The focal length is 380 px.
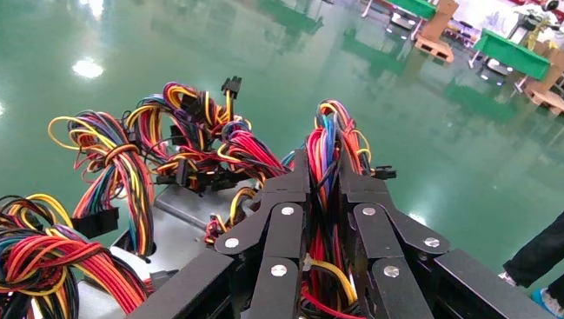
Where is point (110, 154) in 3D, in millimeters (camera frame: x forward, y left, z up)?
(326, 145, 4)

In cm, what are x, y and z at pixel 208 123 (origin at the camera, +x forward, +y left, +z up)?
(34.5, 6.6, 3.2)

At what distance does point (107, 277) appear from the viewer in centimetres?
21.7

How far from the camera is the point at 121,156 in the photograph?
0.327 meters

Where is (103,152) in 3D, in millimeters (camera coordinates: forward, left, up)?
(338, 156, 6)

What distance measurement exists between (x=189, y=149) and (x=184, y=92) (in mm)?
53

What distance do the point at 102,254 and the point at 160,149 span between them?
162 millimetres

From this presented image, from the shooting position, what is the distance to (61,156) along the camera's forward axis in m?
1.542

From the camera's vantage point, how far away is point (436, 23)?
477.5 cm

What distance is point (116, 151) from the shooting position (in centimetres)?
32.8

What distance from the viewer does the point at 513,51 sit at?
4.544 m

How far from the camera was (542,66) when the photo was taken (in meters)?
4.406

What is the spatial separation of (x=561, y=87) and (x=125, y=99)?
17.271 ft

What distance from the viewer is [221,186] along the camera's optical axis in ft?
1.167

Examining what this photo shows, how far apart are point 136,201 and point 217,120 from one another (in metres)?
0.096

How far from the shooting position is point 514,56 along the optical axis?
4549 millimetres
